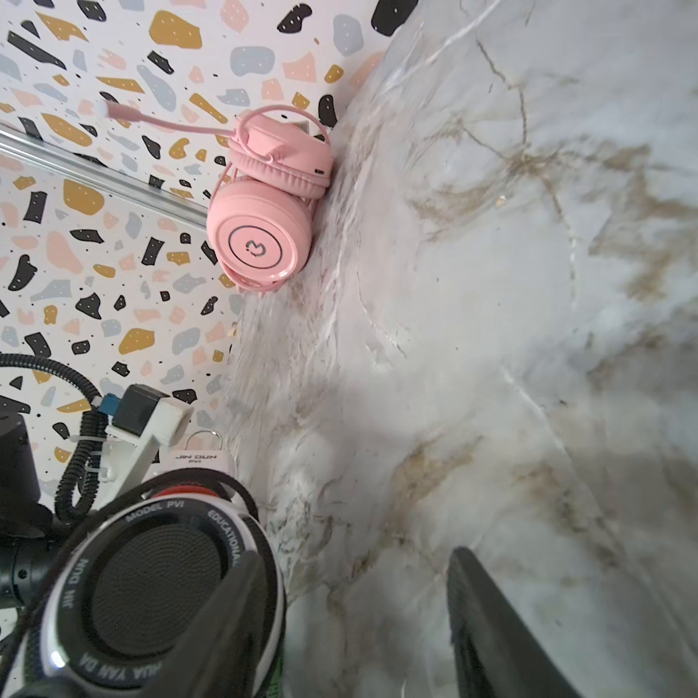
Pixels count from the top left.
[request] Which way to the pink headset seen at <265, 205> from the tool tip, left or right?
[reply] left
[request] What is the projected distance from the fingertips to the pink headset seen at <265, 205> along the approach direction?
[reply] about 29.7 cm
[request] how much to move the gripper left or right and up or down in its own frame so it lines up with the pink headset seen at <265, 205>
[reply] left: 7.5 cm, up: 3.6 cm
